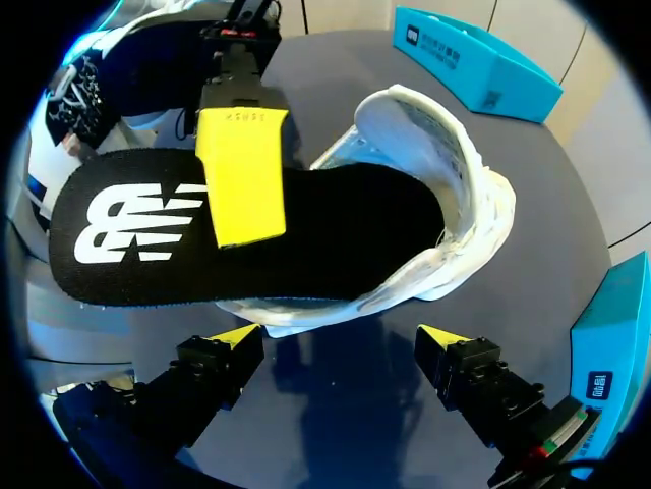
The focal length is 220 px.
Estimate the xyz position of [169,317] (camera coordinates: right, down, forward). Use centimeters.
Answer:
(-20.9, 8.2, 19.2)

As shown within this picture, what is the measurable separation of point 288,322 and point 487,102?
17.79 inches

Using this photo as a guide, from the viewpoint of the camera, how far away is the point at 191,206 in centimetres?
5.5

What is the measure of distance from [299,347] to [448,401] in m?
0.148

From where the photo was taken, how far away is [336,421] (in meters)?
0.159

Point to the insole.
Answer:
(336, 246)

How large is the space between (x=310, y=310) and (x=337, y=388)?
115 mm

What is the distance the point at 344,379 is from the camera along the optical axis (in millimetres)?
172

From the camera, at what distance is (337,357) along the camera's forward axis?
7.05 inches

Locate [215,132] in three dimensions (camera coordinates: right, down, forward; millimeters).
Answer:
(-35, -33, 46)

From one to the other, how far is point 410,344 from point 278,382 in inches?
5.18

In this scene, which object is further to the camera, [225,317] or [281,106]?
[225,317]

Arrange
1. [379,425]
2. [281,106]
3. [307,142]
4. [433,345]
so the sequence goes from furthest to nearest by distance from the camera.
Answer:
1. [307,142]
2. [379,425]
3. [433,345]
4. [281,106]

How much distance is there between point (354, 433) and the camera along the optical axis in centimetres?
15.3

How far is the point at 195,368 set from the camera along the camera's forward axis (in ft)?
0.182

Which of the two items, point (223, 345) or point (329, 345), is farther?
point (329, 345)

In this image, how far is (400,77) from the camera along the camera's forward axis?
0.309m

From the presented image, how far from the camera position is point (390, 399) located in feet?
0.537
